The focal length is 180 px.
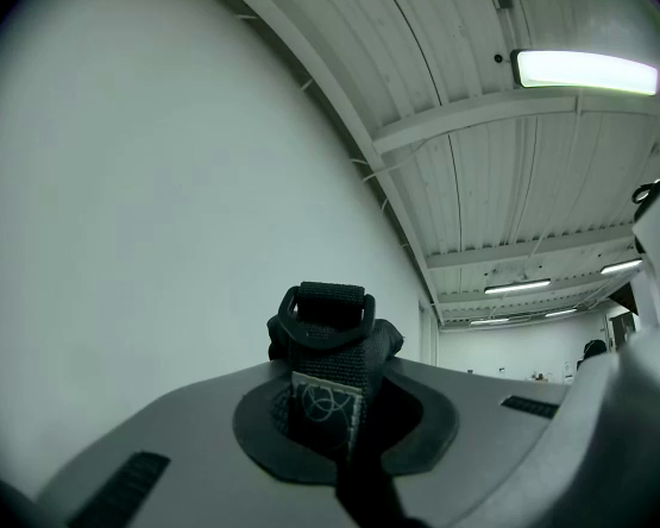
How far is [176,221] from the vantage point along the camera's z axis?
29.9cm

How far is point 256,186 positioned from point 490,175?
1646 mm

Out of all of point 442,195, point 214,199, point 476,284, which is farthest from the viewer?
point 476,284

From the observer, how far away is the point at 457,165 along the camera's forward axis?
3.498ft

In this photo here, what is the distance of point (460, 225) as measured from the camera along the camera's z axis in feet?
5.188

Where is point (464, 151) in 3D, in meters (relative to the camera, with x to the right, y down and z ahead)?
(0.942, -0.804, 0.951)

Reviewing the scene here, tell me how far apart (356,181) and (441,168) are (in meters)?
0.717

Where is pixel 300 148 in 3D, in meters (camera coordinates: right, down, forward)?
(-0.128, -0.480, 0.666)

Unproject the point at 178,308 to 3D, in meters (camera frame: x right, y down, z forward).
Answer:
(-0.286, 0.084, 0.283)

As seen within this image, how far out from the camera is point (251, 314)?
41.4 cm

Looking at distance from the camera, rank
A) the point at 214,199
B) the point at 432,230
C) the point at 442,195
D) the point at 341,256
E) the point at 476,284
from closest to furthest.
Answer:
the point at 214,199, the point at 341,256, the point at 442,195, the point at 432,230, the point at 476,284

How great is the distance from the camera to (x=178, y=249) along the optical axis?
0.300m

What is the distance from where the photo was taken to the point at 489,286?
2.439 metres

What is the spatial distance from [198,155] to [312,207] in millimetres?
425

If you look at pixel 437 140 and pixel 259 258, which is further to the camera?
pixel 437 140

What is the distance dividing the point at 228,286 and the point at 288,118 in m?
0.699

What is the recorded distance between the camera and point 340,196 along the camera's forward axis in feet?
2.862

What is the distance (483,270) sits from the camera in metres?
2.122

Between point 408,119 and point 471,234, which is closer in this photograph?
point 408,119

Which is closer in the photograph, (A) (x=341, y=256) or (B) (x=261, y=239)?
(B) (x=261, y=239)

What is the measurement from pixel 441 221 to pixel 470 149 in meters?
0.802

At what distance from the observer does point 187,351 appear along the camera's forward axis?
0.276 meters

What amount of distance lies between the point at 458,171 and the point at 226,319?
5.417ft
